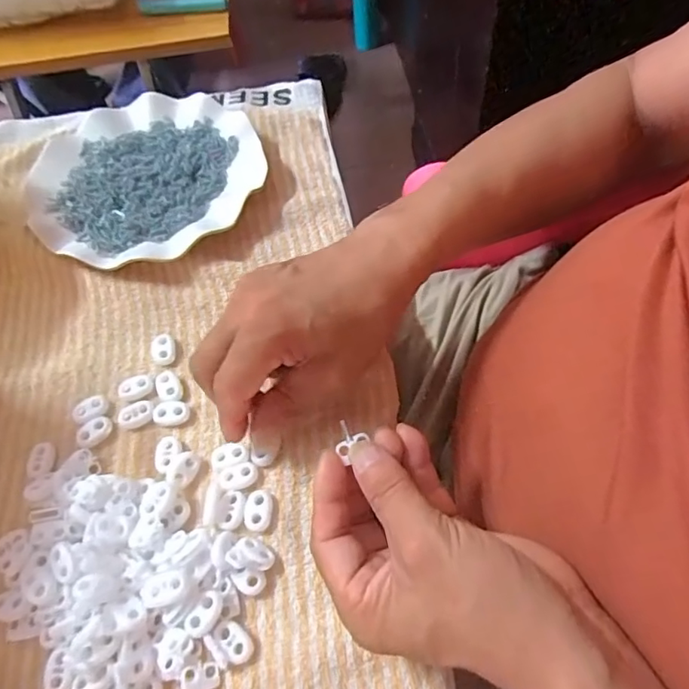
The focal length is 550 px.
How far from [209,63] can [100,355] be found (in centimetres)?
132.1

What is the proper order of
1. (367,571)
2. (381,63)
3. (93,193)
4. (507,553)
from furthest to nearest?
1. (381,63)
2. (93,193)
3. (367,571)
4. (507,553)

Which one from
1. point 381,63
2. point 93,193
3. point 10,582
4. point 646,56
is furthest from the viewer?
point 381,63

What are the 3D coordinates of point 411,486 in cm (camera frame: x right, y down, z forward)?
(3.0, 6.4, 24.5)

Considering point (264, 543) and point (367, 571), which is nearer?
point (367, 571)

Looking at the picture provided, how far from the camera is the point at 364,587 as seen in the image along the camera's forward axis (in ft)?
0.796

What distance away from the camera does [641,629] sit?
0.224 meters

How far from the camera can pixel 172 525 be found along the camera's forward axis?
30.6 cm

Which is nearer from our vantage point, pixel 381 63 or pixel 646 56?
pixel 646 56

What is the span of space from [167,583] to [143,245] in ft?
0.781

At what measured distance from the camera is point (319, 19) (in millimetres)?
1490

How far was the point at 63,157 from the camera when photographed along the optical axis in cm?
45.3

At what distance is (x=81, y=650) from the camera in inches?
10.54

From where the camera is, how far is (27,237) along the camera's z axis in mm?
415

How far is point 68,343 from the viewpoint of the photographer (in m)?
0.378

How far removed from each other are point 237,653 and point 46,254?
0.306 m

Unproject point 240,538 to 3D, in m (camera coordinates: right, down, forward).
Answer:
(-0.058, 0.108, 0.305)

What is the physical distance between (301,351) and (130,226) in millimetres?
213

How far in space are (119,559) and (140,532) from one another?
0.052 feet

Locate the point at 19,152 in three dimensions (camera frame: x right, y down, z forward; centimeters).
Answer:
(-28.3, -16.7, 47.8)

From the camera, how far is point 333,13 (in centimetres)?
148.6

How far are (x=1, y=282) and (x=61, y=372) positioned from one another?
4.01 inches
